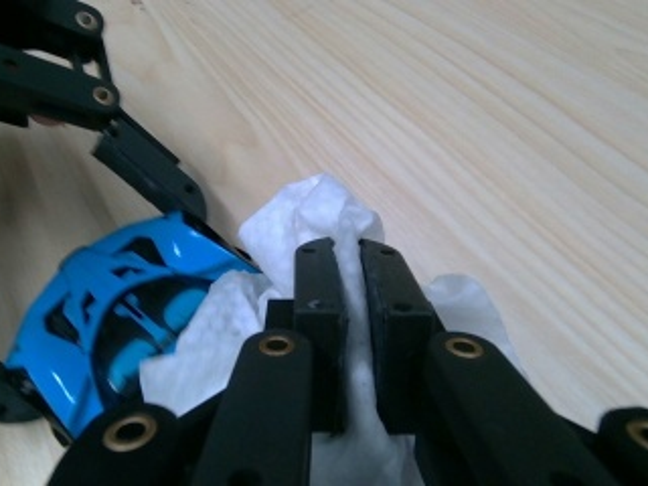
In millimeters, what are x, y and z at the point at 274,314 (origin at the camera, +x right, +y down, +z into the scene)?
(-9, 13, 79)

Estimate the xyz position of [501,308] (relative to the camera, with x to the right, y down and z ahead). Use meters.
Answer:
(0.056, 0.021, 0.142)

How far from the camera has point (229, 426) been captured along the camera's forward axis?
0.05 meters

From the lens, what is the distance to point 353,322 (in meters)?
0.08

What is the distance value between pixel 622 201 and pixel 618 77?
70 mm

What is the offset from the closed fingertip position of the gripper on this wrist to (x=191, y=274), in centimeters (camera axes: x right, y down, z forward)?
(-4.1, 0.3, 1.3)

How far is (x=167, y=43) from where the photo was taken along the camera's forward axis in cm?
22.3

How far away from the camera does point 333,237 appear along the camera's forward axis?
0.09 metres

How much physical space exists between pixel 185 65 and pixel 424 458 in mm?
205

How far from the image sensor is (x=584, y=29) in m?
0.22

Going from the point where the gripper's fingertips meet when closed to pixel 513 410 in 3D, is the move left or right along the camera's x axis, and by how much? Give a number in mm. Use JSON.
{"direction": "right", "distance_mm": 21}

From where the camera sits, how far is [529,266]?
0.490 ft

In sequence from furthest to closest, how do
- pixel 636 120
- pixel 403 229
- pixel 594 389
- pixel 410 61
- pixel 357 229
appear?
1. pixel 410 61
2. pixel 636 120
3. pixel 403 229
4. pixel 594 389
5. pixel 357 229

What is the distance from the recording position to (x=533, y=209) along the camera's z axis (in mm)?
161

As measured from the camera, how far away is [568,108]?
0.616ft

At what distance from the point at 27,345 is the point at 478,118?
7.08 inches

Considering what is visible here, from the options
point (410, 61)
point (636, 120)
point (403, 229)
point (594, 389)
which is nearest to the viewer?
point (594, 389)

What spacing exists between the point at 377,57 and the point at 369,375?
0.17 metres

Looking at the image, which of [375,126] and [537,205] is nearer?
[537,205]

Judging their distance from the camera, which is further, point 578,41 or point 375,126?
point 578,41

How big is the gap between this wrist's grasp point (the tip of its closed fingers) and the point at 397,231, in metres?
0.05

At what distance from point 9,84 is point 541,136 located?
0.606ft

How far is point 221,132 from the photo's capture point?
187mm

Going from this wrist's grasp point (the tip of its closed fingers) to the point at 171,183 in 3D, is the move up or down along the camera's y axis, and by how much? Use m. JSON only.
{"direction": "up", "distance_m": 0.026}

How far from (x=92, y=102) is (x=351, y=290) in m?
0.10

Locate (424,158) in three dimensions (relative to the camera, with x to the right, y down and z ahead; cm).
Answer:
(3.9, -3.3, 17.6)

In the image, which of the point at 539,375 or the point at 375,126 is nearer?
the point at 539,375
